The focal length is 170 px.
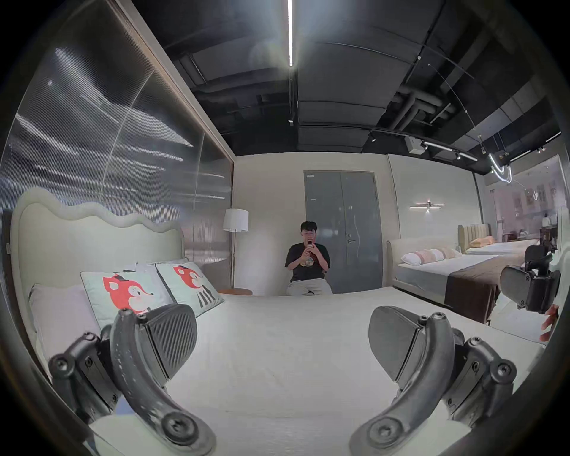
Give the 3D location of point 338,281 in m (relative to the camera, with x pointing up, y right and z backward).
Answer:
(-0.971, 0.954, -2.862)

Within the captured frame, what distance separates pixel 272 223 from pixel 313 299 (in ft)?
6.388

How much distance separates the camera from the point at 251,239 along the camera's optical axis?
2.991 m

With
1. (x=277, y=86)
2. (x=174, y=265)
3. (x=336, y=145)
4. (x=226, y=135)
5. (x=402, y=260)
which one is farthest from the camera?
(x=226, y=135)

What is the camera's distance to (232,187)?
10.406 feet

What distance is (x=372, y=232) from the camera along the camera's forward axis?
2915 mm

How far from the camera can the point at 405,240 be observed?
267.8cm

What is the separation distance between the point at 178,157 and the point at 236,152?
2013 mm

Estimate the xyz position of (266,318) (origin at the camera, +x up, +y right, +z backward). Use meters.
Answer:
(-0.531, -0.111, -0.897)

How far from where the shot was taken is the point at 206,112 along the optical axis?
2869 millimetres

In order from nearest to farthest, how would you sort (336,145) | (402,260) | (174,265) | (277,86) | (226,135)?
1. (174,265)
2. (277,86)
3. (402,260)
4. (336,145)
5. (226,135)

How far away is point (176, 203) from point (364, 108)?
2716 mm

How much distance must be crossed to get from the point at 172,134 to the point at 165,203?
0.742 metres

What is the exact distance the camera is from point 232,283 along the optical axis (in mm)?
2779

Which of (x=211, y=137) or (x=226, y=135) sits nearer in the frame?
(x=211, y=137)

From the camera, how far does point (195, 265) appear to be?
1.188 meters

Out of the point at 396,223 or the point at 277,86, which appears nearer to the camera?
the point at 277,86

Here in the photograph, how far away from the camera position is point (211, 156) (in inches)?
89.84

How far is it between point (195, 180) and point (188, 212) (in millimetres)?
446

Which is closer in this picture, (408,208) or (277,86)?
(277,86)

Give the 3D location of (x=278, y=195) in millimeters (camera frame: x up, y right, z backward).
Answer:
(598, -126, -3081)

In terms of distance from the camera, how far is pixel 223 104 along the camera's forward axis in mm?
2709

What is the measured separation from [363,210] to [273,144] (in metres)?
2.245
